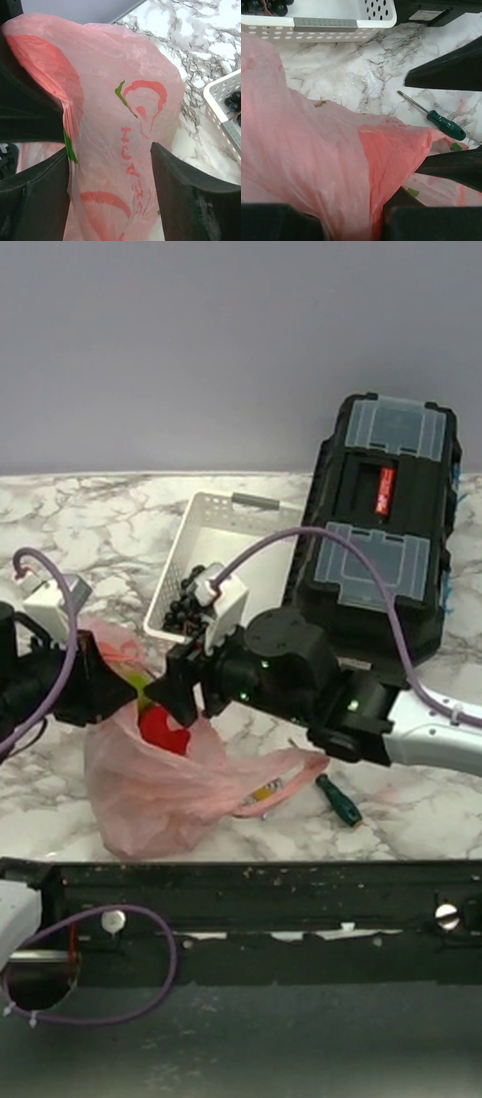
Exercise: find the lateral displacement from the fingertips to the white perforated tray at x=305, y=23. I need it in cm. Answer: left: 7.9 cm
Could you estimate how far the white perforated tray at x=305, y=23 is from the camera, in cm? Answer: 27.2 cm
